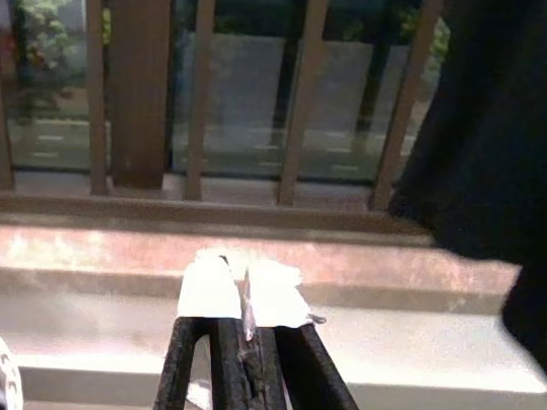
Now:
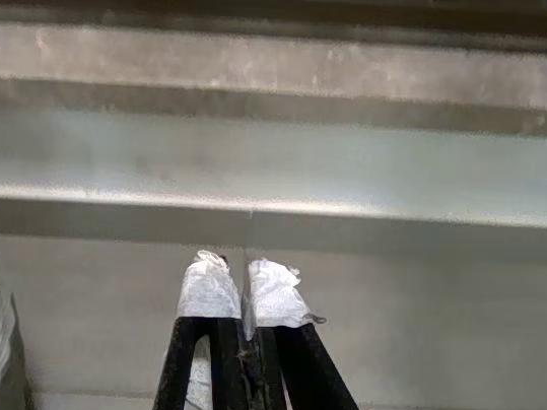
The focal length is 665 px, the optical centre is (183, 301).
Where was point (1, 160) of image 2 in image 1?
[20, 335]
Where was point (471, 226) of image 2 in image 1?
[421, 389]
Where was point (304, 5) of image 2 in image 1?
[268, 214]
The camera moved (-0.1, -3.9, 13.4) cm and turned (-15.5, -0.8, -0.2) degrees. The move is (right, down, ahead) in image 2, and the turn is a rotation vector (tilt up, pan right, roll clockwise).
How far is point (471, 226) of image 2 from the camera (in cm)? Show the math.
In image 1: (421, 389)
Lens distortion: small
Without the rotation = (421, 389) rotated by (15.5, 0.8, 0.2) degrees = (432, 209)
Disparity in x = 432 - 471 = -39 px
Pixels from centre = 432 - 183 = 249 px
Depth = (focal length * move right - pixels from centre * move ahead) / disparity = (665 * (-0.1) - 249 * 13.4) / (-39) = (-66.5 - 3336.6) / (-39) = -3403.1 / (-39) = 87.3 cm
